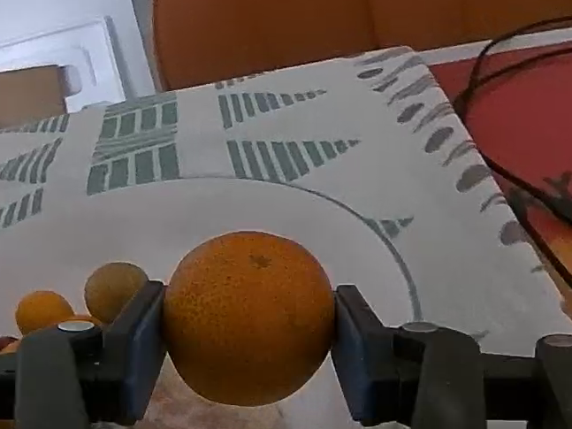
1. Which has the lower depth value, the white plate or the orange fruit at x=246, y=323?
The orange fruit
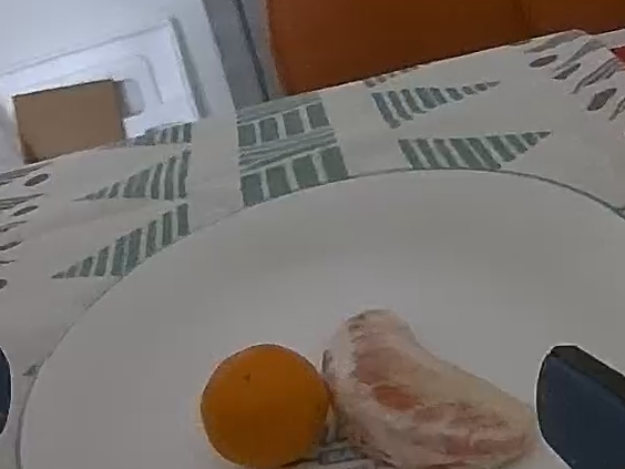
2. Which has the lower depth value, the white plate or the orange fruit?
The orange fruit
